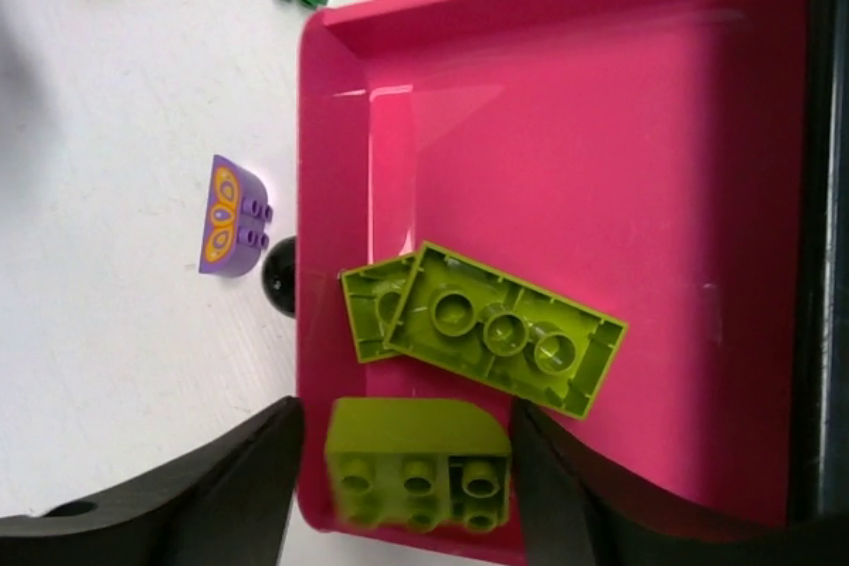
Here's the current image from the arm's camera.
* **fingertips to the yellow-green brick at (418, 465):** 0.02 m
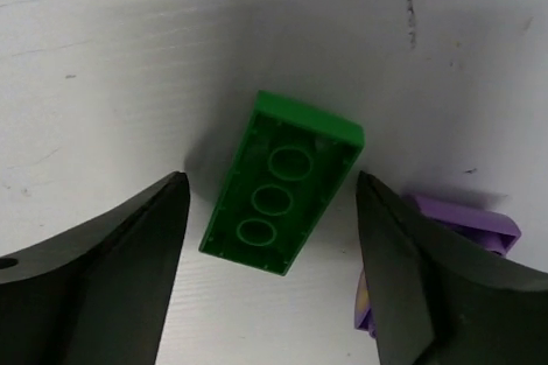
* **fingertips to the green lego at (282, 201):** 0.01 m
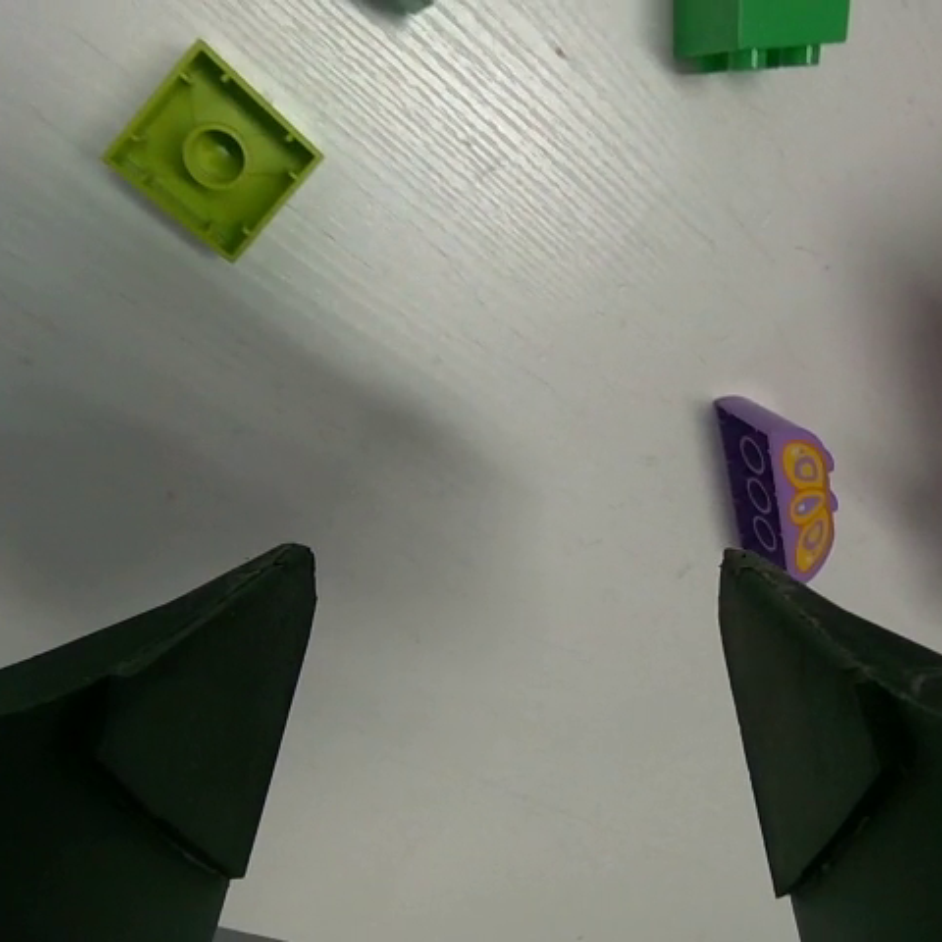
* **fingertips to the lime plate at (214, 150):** 0.11 m
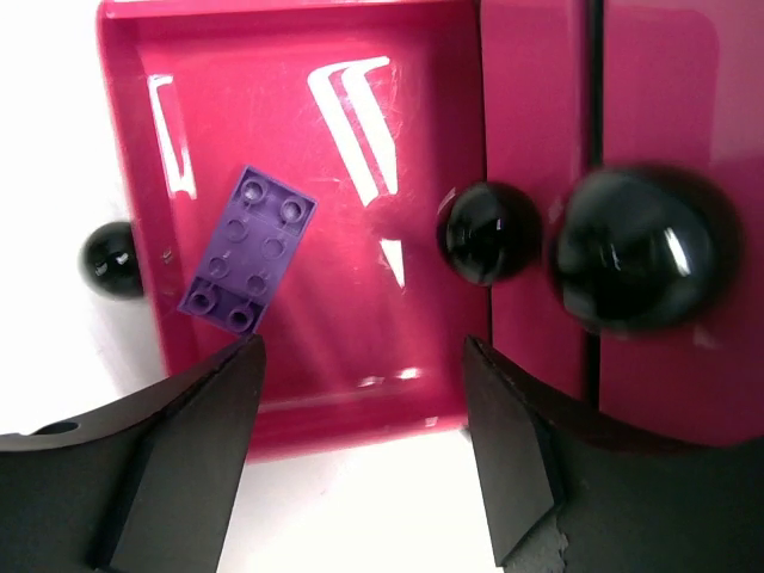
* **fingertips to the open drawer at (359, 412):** 0.07 m
